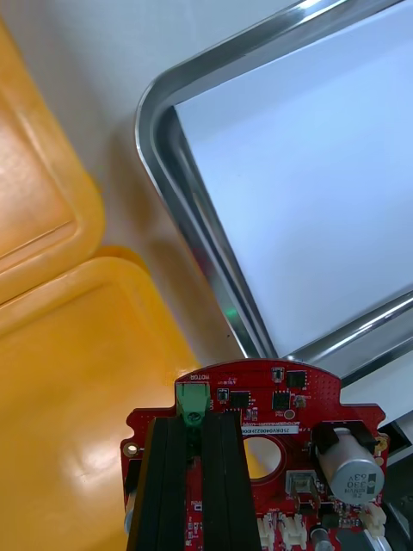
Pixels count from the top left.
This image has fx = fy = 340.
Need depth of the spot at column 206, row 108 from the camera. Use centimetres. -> about 22.4 centimetres
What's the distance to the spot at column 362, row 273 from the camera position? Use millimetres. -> about 276 millimetres
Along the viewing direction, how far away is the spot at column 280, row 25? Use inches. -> about 7.6 inches
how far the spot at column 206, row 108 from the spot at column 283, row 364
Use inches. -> about 6.9 inches
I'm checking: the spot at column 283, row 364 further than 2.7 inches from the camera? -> yep
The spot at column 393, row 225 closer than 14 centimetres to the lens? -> nope
